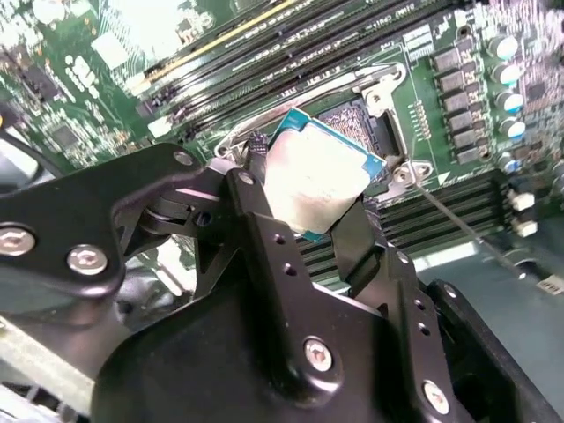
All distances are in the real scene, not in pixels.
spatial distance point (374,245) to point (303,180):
39 mm
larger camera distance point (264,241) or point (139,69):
point (139,69)
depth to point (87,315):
59 mm
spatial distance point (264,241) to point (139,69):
129 mm
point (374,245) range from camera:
125 mm
